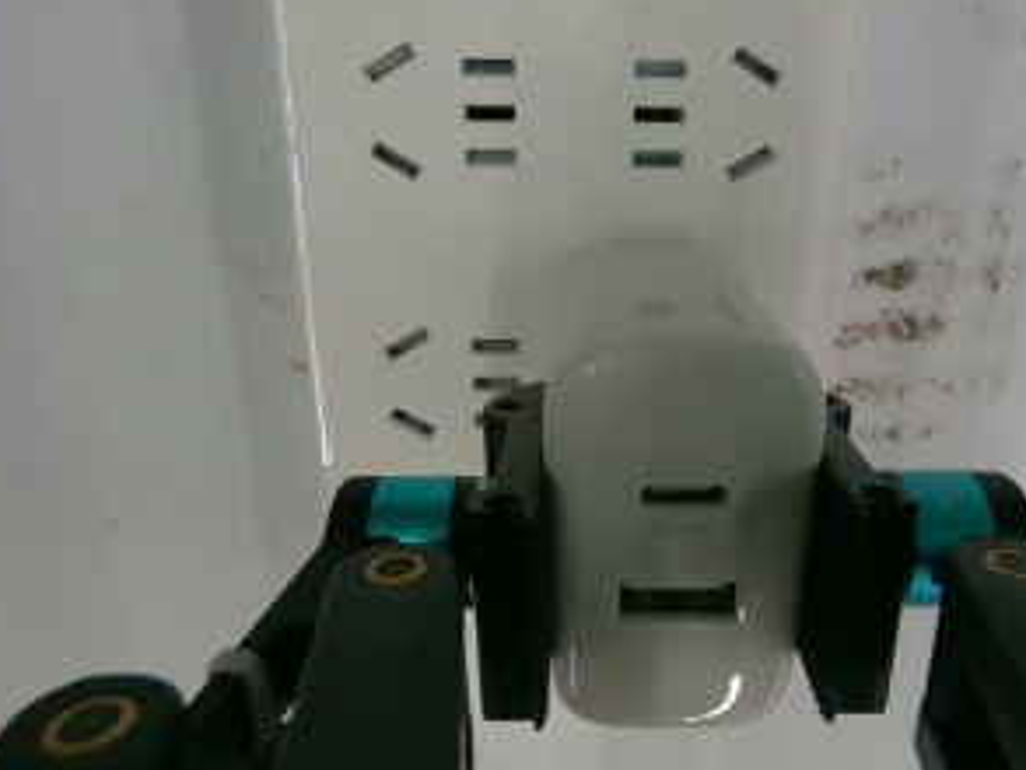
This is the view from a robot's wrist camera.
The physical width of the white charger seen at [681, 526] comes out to 2.9 cm.
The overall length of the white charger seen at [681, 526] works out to 7.0 cm.
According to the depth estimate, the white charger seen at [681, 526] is 8.5 cm from the camera.
